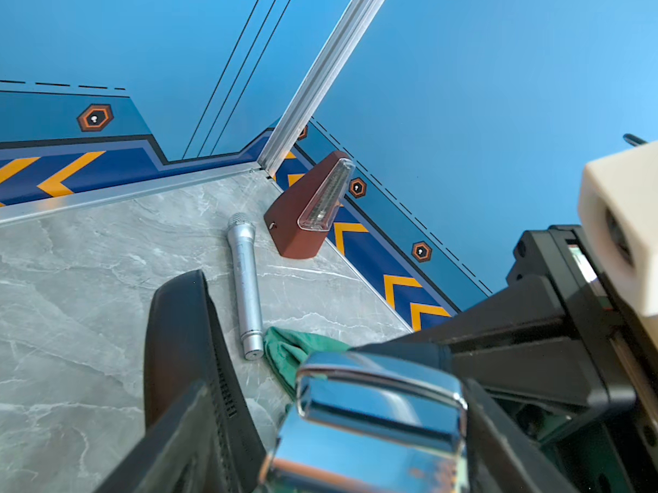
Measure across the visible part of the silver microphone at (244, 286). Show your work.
Real span ≈ 22.2 cm
Opposite edges: (239, 212), (250, 360)
Span in pixels = √((250 - 239)² + (360 - 212)²) = 148 px
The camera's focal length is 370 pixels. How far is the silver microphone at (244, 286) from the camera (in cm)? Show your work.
Depth = focal length · real span / span in pixels = 370 · 22.2 / 148 = 55.5 cm
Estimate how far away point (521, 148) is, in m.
0.702
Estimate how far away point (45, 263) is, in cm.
42.2
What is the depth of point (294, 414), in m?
0.083
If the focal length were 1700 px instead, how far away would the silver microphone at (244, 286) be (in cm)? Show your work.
Depth = focal length · real span / span in pixels = 1700 · 22.2 / 148 = 255.0 cm
